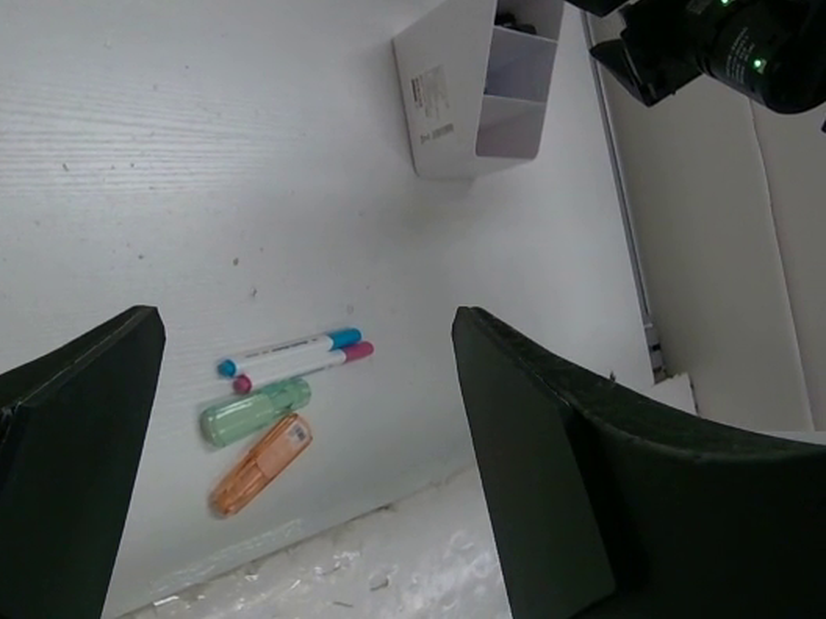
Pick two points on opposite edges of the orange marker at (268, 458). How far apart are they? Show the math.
Actual span ~ 8.3 cm
Edges: (216, 510), (304, 423)
Span in pixels = sqrt((304 - 216)**2 + (510 - 423)**2) = 124 px
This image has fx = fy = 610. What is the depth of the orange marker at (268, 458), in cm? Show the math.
Distance = focal length * actual span / span in pixels = 610 * 8.3 / 124 = 40.8 cm
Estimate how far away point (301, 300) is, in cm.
47.3
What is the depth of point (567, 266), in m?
0.692
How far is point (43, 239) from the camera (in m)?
0.370
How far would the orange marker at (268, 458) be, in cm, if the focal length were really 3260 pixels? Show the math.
Distance = focal length * actual span / span in pixels = 3260 * 8.3 / 124 = 218.2 cm
